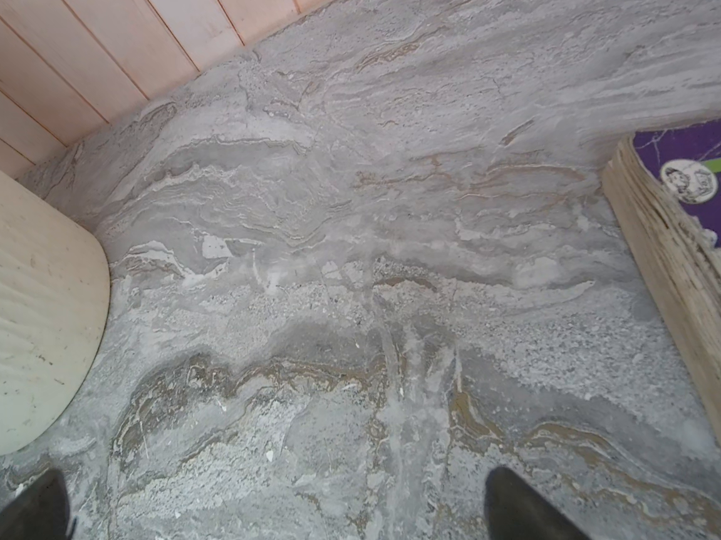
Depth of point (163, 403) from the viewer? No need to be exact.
300 mm
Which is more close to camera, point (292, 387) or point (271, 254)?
point (292, 387)
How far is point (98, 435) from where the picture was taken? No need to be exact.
306 mm
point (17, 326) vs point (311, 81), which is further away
point (311, 81)
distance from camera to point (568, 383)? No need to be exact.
241 mm
